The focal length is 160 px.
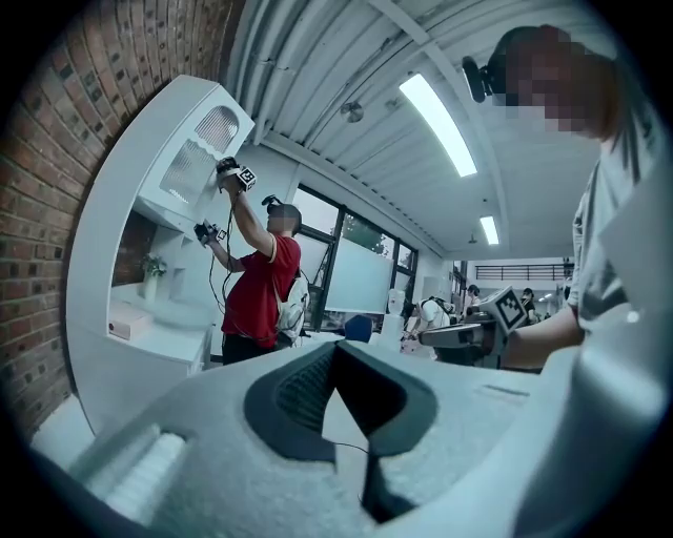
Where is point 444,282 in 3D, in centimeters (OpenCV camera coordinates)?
(268.8, 40.8, 350.2)

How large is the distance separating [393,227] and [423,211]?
698mm

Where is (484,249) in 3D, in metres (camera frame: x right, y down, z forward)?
(3.727, -0.411, 3.136)

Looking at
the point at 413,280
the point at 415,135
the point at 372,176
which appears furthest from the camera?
the point at 413,280

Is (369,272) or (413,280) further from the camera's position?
(413,280)

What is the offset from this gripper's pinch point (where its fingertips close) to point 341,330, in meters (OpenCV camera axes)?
(0.078, 1.084, 2.553)

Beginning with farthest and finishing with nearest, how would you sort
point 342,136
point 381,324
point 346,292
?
point 381,324 → point 346,292 → point 342,136

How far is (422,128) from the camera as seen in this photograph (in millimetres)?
1271

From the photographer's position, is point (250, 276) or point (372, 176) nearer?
point (250, 276)

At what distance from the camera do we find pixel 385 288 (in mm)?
3369

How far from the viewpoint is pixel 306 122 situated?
4.972ft

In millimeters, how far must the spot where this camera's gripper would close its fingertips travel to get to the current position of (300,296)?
759

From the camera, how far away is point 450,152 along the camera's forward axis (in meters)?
1.12

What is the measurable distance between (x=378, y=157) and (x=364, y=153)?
190 mm

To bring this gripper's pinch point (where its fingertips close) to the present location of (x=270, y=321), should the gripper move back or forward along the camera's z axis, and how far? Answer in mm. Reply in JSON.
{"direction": "forward", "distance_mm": 620}

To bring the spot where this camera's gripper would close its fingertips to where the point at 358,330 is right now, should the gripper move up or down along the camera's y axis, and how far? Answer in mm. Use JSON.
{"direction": "down", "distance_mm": 865}

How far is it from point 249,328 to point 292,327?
0.22m

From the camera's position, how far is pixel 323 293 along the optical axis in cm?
250.4

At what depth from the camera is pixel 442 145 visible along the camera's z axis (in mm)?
1084

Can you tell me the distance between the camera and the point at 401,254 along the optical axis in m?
3.72

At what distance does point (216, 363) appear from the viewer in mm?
1380

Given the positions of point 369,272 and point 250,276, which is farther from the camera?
point 369,272

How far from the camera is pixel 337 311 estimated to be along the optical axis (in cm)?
268.2

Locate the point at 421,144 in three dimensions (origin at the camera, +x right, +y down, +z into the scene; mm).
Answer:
(1005, -1443, 1477)

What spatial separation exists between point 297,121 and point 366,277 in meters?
2.75

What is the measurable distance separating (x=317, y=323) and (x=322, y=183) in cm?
220.4

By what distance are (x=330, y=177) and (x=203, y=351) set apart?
7.992 ft
